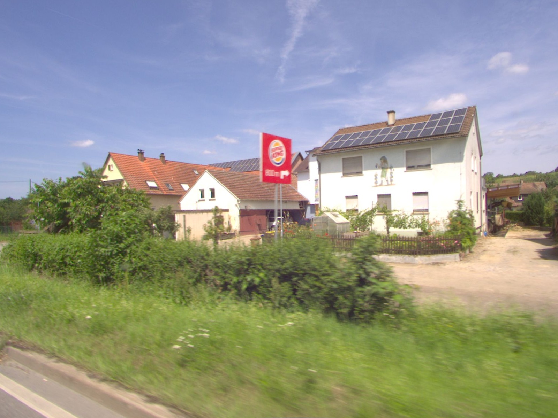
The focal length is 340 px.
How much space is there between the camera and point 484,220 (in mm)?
30272

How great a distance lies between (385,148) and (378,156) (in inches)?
28.1

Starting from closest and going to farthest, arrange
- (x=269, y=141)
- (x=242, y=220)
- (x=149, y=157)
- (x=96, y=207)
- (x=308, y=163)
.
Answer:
1. (x=269, y=141)
2. (x=96, y=207)
3. (x=242, y=220)
4. (x=308, y=163)
5. (x=149, y=157)

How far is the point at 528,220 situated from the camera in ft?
150

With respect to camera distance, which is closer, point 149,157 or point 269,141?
point 269,141

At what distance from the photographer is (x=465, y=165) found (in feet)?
68.8

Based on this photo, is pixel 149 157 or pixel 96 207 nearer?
pixel 96 207

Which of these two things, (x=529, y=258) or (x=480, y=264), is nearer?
(x=480, y=264)

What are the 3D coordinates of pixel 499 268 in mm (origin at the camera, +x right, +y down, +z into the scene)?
(8855, 2276, 13269)

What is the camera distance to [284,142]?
7.75m

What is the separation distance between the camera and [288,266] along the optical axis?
5686mm

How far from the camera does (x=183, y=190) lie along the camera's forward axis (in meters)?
44.3

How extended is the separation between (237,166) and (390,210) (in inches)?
1365

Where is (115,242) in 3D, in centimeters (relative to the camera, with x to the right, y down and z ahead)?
(-401, 80, 864)

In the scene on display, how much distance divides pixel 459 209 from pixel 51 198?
21.4 metres

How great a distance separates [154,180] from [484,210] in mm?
35997

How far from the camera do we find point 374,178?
2451cm

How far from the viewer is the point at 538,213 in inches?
1737

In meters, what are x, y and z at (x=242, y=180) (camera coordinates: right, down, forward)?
(-3.82, -2.96, 36.99)

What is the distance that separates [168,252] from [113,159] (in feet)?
125

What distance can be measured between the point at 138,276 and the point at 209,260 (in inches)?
88.7

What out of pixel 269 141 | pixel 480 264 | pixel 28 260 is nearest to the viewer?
pixel 269 141

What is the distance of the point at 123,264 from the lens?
28.6ft
